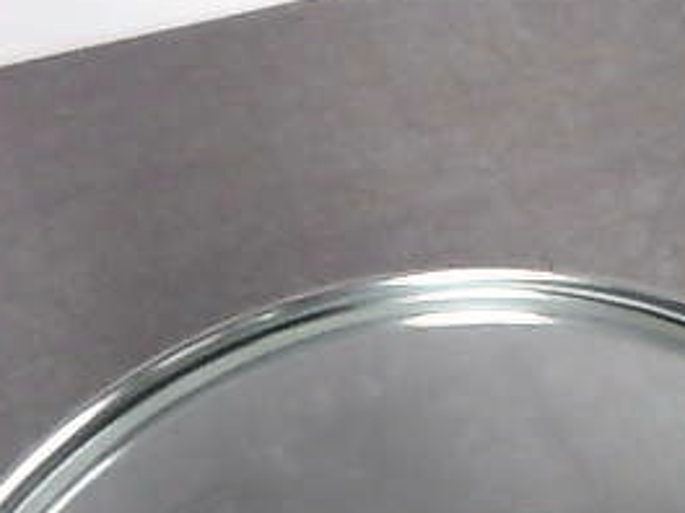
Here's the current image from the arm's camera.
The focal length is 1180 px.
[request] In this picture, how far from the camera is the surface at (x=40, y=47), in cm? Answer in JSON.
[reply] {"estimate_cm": 56.2}
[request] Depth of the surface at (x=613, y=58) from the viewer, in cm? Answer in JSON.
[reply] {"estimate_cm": 55.5}
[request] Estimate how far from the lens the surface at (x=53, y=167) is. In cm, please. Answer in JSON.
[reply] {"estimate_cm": 52.5}
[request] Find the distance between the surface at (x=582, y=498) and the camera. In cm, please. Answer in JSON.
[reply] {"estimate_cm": 18.3}
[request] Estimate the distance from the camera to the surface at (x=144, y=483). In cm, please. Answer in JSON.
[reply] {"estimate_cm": 16.5}
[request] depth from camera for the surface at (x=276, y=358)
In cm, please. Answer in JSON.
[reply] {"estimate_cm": 16.9}
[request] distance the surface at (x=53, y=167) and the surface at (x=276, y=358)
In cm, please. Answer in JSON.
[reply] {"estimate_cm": 37.5}
